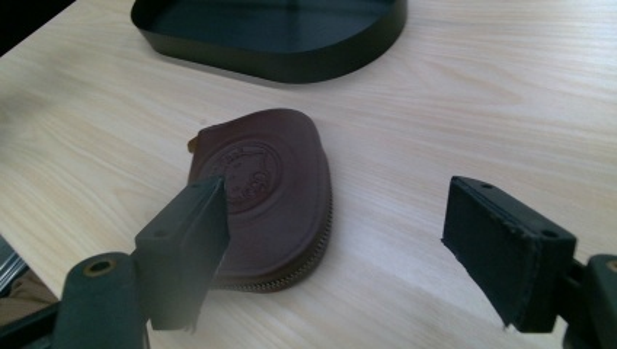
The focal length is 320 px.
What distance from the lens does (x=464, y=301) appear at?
0.143m

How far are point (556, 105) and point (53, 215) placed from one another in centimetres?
35.0

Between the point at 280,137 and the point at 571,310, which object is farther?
the point at 280,137

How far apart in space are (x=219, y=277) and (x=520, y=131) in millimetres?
182

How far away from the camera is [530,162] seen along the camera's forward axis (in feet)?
0.556

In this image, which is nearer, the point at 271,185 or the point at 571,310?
the point at 571,310

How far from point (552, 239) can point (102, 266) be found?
9.1cm

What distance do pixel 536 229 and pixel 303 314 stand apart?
119 mm

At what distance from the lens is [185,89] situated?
0.282 metres

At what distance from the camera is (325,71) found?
23.5 cm

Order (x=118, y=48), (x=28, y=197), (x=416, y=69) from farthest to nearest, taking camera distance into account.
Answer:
(x=118, y=48), (x=28, y=197), (x=416, y=69)

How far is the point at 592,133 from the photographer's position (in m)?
0.170

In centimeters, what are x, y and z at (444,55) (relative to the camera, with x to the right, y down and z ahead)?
(9.8, -8.5, 22.7)

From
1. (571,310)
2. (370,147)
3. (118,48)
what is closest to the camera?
(571,310)

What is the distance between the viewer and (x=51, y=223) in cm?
23.4

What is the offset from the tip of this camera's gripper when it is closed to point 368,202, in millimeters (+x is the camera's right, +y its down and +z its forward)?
(26, 10, 68)

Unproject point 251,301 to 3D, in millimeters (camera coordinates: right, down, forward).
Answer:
(-30, 67, 167)

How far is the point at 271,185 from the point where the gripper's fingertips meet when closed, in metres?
0.064

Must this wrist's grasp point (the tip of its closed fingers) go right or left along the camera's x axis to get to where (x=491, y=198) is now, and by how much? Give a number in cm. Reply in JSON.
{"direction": "right", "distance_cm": 3.8}

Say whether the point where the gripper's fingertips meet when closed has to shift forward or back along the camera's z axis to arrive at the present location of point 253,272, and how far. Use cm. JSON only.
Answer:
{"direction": "forward", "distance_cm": 3.3}

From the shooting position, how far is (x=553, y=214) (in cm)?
15.3

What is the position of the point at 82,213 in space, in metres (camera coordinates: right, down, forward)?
(-0.167, 0.029, 0.232)

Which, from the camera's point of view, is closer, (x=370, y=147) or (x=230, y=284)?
(x=230, y=284)

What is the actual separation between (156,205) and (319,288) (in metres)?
0.129

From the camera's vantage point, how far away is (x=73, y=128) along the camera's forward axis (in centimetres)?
29.4

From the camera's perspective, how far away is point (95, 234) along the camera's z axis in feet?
0.712

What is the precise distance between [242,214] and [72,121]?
24.8cm
